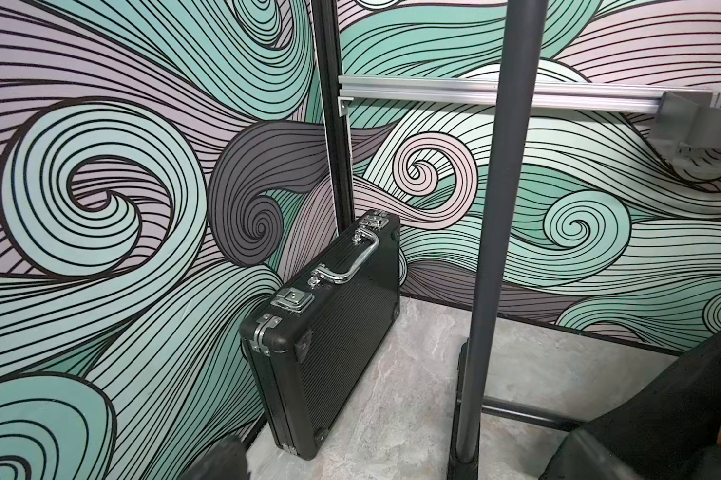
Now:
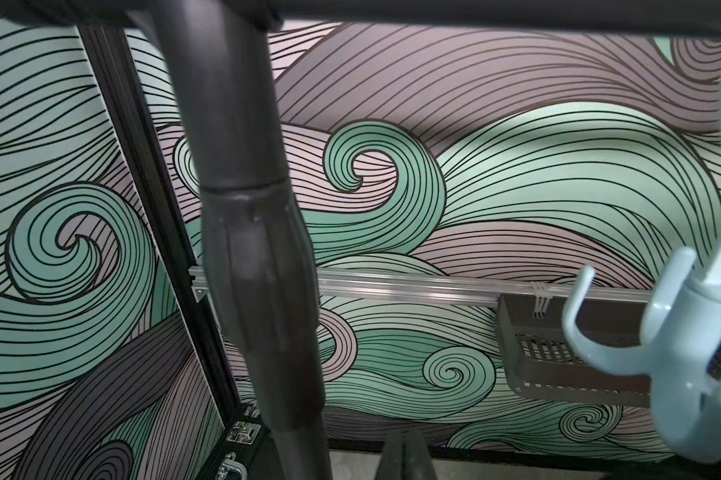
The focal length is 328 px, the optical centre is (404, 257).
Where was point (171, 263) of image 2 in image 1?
[325, 70]
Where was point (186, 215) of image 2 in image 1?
[342, 23]
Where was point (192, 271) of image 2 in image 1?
[341, 80]
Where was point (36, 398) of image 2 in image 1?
[234, 111]
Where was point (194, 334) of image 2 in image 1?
[332, 155]
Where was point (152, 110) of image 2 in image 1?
out of view
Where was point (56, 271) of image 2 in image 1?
[255, 12]
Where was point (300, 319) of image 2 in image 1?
moved
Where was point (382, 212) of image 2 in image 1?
hidden
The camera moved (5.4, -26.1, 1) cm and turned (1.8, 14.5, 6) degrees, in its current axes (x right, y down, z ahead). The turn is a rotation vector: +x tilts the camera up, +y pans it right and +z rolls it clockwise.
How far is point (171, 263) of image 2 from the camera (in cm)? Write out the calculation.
Match in image 1: (325, 70)
Lens distortion: small, but non-square pixels can throw off triangulation
Depth by eye ≈ 48.7 cm
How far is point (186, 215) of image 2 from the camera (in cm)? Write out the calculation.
Match in image 1: (342, 23)
Lens distortion: small, but non-square pixels can throw off triangulation
Depth by eye ≈ 48.5 cm
